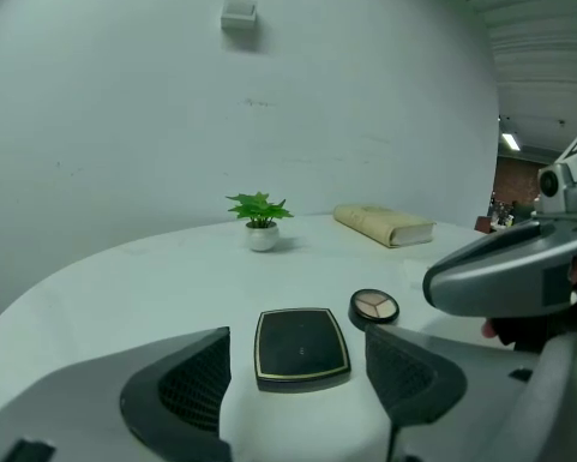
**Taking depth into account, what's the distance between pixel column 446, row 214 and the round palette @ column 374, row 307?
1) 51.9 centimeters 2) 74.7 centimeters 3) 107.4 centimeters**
3)

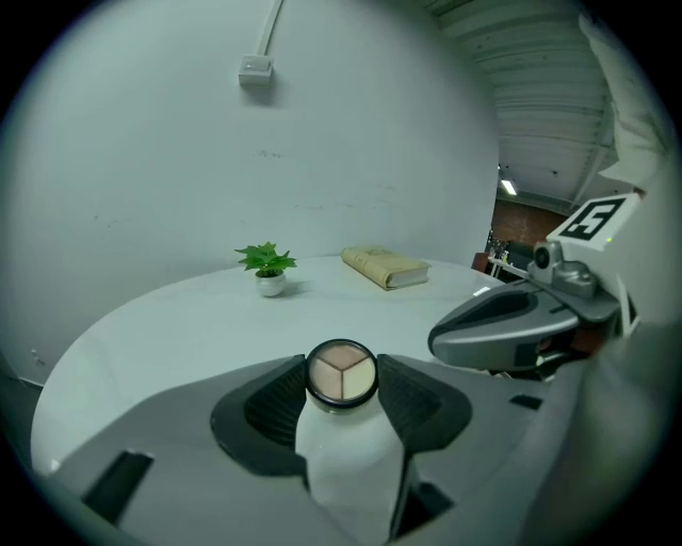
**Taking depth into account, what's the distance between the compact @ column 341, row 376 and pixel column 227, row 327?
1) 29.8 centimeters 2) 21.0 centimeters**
2)

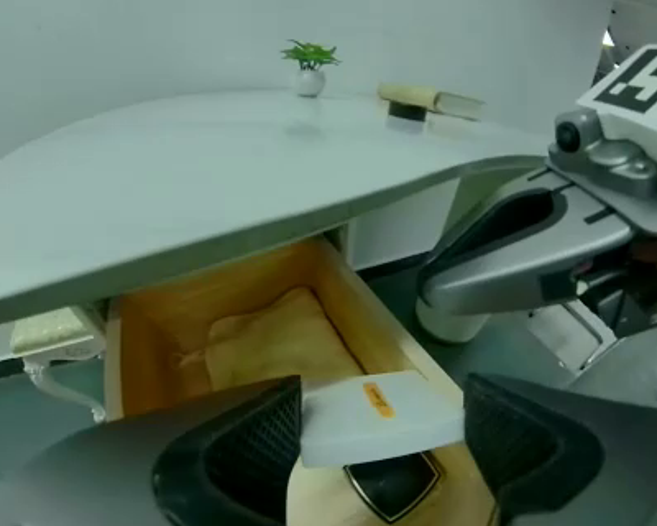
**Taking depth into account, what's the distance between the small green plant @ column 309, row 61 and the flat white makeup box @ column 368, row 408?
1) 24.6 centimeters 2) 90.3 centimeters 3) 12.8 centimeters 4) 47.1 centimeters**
4)

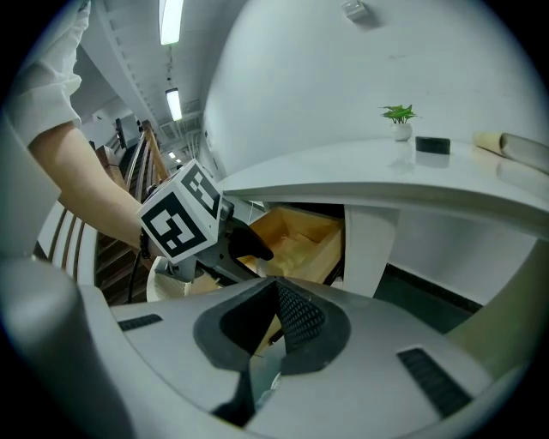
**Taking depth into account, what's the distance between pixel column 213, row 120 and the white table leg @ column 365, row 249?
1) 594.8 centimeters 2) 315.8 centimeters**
2)

